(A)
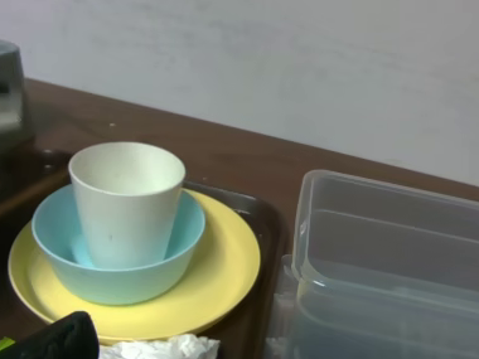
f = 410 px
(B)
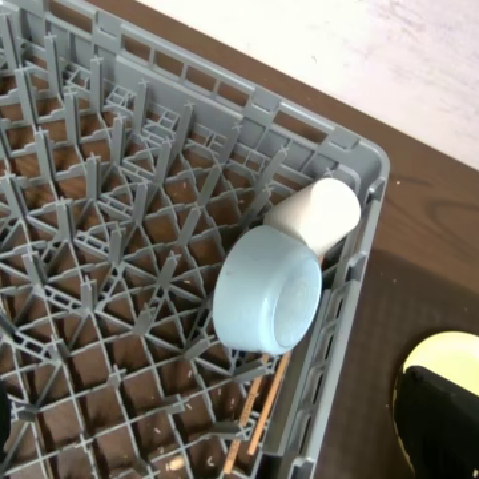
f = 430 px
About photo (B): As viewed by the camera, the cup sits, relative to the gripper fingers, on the right.
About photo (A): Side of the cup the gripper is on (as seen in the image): right
